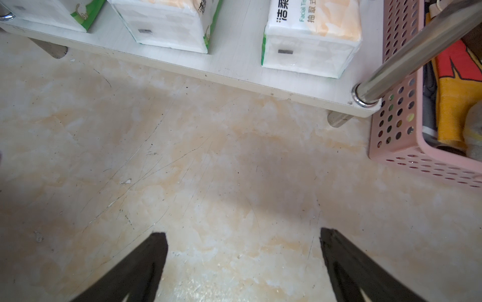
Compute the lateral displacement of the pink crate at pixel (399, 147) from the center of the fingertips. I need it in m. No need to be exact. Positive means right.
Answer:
0.18
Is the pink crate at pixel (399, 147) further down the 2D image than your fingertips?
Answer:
no
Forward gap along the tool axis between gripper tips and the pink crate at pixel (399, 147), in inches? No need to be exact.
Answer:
4
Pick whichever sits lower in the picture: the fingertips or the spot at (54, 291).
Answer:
the spot at (54, 291)
